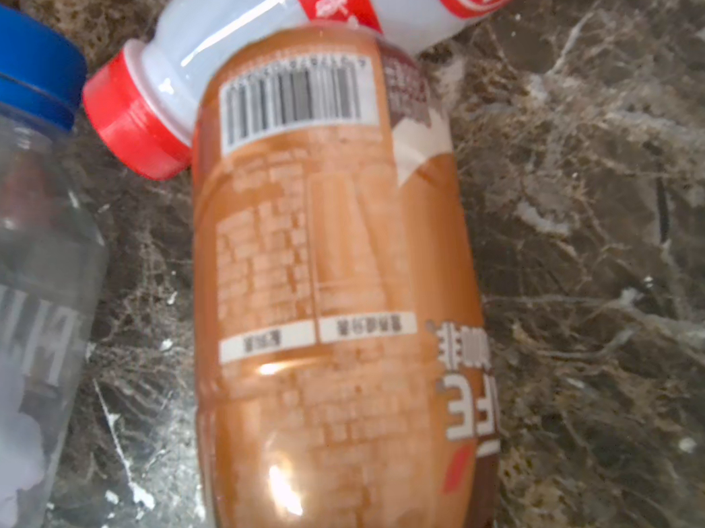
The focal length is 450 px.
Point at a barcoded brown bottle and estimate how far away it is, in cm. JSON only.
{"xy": [349, 403], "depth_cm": 6.6}
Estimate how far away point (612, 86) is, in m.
0.126
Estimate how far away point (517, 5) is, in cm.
13.0
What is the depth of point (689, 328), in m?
0.122
